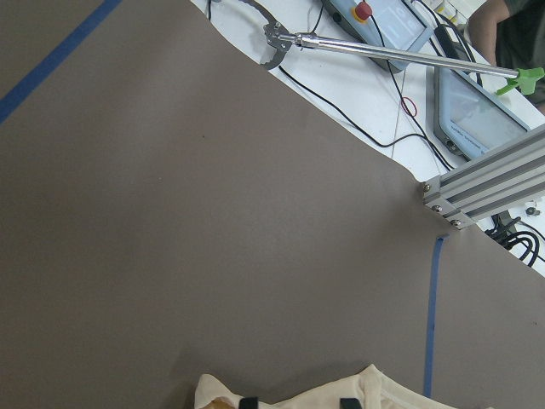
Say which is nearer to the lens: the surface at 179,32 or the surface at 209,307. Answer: The surface at 209,307.
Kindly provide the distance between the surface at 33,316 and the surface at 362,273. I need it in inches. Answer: 10.3 in.
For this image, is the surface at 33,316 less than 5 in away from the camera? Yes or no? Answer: No.
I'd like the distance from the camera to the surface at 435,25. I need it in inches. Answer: 36.4 in.
